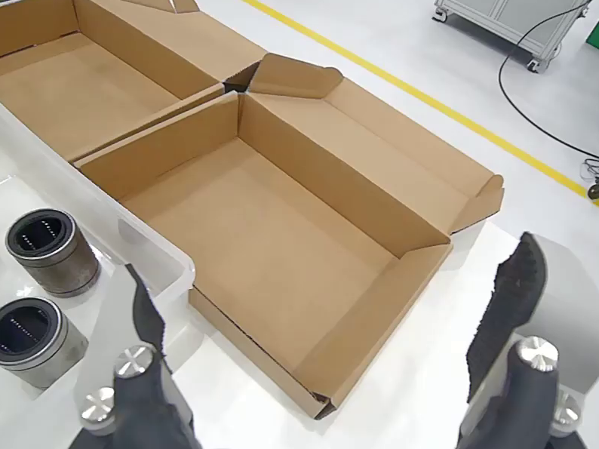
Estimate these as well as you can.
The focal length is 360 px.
Q: Teleop here, how wide is the cylinder at pixel x=44, y=241 so I can set the jaws?
A: 57 millimetres
Q: Guess the length of the cylinder at pixel x=44, y=241.
A: 83 millimetres
